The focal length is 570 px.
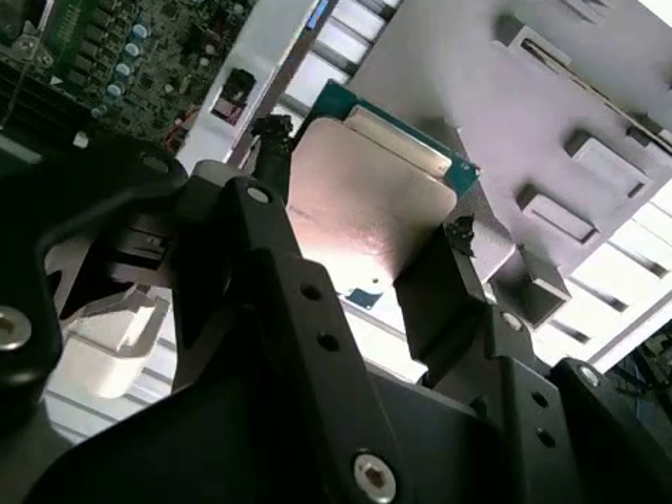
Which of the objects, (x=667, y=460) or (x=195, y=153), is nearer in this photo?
(x=667, y=460)

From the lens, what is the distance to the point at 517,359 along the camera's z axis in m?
0.11

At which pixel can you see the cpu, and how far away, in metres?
(372, 202), 0.143 metres

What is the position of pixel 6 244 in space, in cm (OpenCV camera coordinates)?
(-4.3, -0.1, 7.2)

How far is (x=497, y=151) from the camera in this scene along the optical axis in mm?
379

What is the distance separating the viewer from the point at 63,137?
358 millimetres

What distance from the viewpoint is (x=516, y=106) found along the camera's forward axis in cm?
36.2

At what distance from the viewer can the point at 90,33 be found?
321 mm

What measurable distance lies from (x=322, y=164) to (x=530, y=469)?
8.4 cm

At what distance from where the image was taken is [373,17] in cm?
34.0

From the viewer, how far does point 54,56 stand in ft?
1.09

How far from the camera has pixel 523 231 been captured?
1.346 feet

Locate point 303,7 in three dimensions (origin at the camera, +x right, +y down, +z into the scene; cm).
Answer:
(-1.0, -7.8, 17.8)

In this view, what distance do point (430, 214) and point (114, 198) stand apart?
0.266ft

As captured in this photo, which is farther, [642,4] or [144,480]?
[642,4]

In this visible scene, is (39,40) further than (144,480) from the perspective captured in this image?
Yes

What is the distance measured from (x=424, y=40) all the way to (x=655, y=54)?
0.458ft
